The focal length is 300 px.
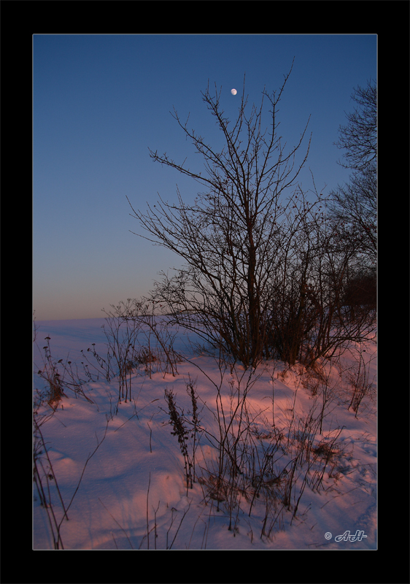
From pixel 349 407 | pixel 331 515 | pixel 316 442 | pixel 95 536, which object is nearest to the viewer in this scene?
pixel 95 536

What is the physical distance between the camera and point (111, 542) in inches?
59.6

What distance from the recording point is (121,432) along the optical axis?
243 cm

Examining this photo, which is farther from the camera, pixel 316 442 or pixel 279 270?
pixel 279 270

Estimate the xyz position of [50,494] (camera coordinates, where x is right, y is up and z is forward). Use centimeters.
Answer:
(-89, -116, 171)

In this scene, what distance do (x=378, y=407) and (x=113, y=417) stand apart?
7.15 feet

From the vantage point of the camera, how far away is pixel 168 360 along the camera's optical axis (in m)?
4.18

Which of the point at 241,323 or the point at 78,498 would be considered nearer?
the point at 78,498

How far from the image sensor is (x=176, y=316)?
446cm

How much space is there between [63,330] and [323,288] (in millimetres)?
11279

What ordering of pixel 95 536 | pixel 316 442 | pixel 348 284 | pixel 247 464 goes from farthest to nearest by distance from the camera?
pixel 348 284 → pixel 316 442 → pixel 247 464 → pixel 95 536

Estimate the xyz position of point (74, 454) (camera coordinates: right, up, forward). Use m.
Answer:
(-0.91, -1.12, 2.06)

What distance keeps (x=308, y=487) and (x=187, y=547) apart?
3.63 feet

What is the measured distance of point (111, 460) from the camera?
2.05 metres

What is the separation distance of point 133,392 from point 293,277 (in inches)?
120

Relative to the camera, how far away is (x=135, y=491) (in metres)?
1.78

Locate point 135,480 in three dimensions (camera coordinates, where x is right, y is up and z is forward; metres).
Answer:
(-0.44, -1.19, 1.87)

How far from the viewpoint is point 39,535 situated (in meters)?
1.53

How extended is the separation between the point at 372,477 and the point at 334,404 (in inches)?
67.4

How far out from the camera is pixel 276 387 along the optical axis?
396 cm

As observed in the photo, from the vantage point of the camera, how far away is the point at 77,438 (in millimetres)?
2271

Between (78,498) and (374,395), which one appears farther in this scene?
(374,395)

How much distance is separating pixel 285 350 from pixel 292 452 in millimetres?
2194
